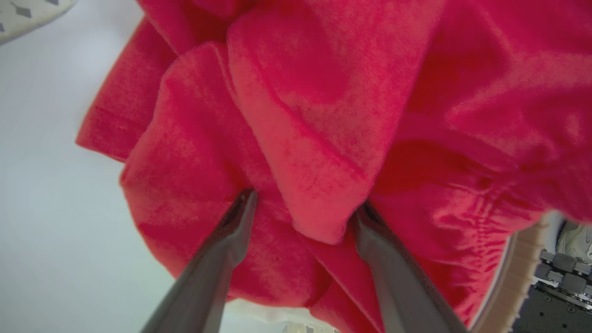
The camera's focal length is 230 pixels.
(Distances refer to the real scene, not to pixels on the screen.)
dist the point at <102, 28> to the point at <83, 34> ... 0.009 metres
the point at <75, 48> depth from viewpoint ... 0.102 metres
distance camera to the point at <106, 41> ... 0.105 metres
measured depth of the point at <85, 75> ... 0.106 metres
